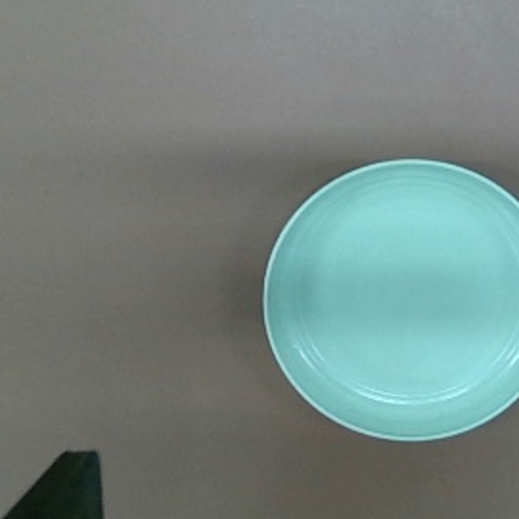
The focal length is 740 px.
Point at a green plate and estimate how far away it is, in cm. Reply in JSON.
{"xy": [412, 284], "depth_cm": 52.0}
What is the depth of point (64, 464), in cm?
14.3
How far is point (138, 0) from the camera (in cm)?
49.4
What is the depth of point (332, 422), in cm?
54.8
